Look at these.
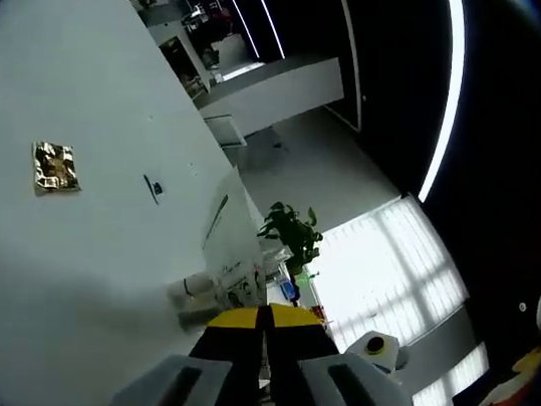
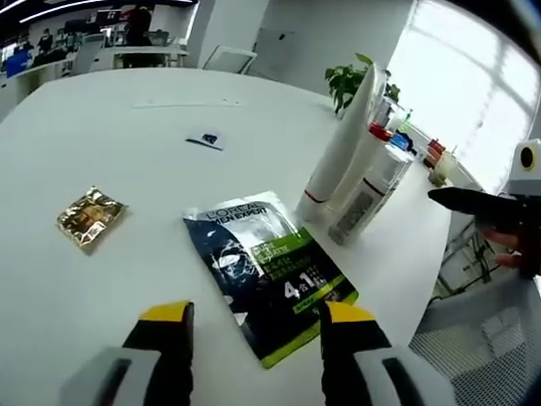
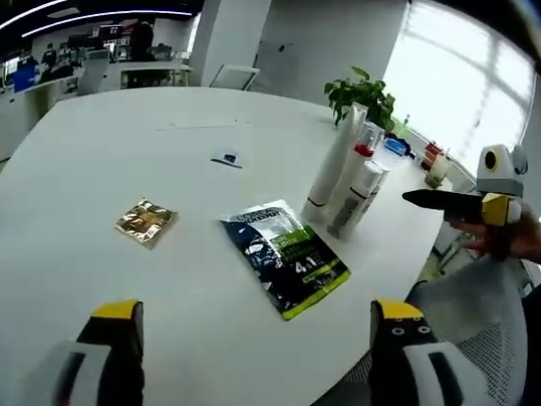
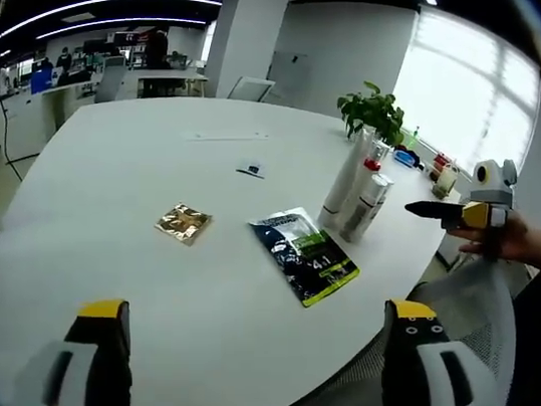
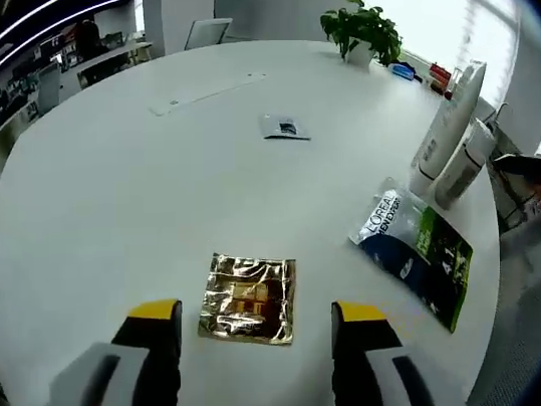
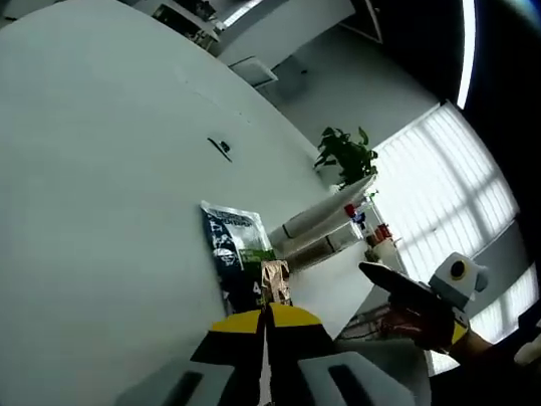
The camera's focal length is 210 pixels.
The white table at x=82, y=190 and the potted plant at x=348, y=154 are 1.01 m apart.
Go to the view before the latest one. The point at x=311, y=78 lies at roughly 0.46 m from the camera.
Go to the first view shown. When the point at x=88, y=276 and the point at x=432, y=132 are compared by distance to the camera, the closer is the point at x=88, y=276.
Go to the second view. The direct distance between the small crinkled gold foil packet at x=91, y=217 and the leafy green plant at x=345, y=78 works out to 1.00 m.
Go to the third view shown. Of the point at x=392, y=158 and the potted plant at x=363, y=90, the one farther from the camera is the point at x=392, y=158.
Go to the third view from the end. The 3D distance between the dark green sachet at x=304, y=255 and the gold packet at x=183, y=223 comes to 0.18 m.
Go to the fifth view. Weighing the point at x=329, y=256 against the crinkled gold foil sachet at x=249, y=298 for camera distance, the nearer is the crinkled gold foil sachet at x=249, y=298.
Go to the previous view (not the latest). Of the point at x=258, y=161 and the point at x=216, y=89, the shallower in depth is the point at x=258, y=161.
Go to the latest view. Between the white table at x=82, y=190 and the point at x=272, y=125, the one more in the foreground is the white table at x=82, y=190.
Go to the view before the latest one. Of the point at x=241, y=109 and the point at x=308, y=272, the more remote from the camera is the point at x=241, y=109.
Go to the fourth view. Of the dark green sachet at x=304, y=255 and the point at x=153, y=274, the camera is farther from the dark green sachet at x=304, y=255.
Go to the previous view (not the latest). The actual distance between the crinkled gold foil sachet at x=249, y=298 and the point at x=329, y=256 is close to 0.07 m.
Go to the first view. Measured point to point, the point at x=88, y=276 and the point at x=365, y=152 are 3.62 m apart.
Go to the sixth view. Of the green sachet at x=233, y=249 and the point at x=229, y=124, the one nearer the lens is the green sachet at x=233, y=249.
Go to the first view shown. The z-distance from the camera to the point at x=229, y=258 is 0.15 m.
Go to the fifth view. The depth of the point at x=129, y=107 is 0.33 m.
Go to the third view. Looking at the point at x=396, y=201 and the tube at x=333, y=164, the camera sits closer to the tube at x=333, y=164.
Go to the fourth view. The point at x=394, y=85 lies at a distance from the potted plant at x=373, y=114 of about 1.80 m.
